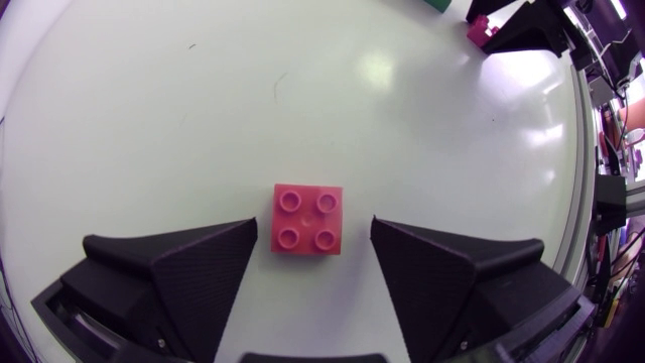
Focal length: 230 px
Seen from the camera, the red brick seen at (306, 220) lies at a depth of 9.7 cm.
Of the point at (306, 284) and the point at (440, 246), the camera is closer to the point at (440, 246).
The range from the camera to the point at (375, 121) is 13.2 cm.
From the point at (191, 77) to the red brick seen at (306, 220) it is 11.9 cm.
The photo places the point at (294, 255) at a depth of 11.4 cm.
